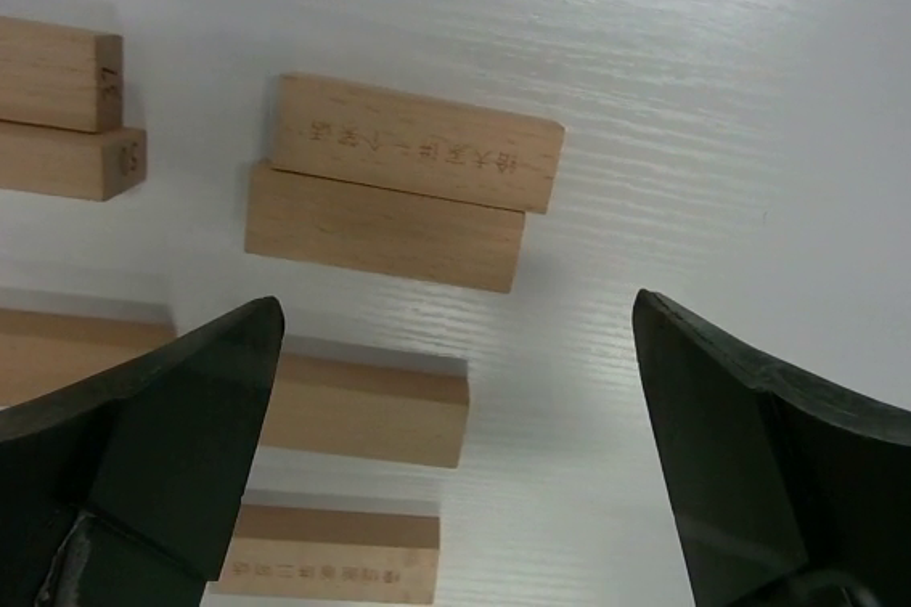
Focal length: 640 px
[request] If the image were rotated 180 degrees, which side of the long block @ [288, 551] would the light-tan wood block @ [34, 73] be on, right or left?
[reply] Right.
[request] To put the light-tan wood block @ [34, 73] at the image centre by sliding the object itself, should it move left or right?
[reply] Right.
